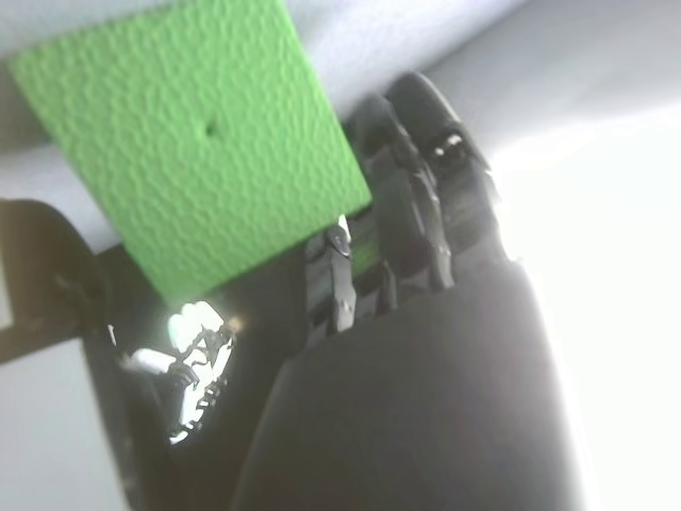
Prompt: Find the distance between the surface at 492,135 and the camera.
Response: It's roughly 31.9 centimeters from the lens.

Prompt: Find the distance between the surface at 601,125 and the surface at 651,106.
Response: ~3.1 centimeters

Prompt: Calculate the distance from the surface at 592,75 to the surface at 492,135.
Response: Roughly 9.0 centimeters in a straight line.

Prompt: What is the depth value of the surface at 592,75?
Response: Close to 24.0 centimeters.

